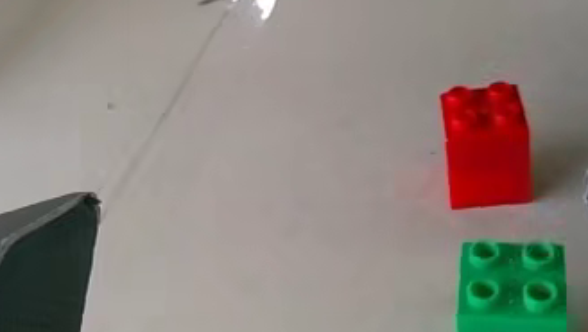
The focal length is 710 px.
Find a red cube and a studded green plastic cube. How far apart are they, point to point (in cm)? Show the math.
Red cube: at (484, 121), depth: about 27.7 cm
Studded green plastic cube: at (513, 323), depth: about 20.6 cm
Difference across the image: about 6.6 cm
Depth difference = 27.7 - 20.6 = 7.1 cm
Total distance = sqrt(difference across the image^2 + depth difference^2) = sqrt(6.6^2 + 7.1^2) = 9.7 cm
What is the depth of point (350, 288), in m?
0.271
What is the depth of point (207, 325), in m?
0.273
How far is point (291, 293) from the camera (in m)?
0.276
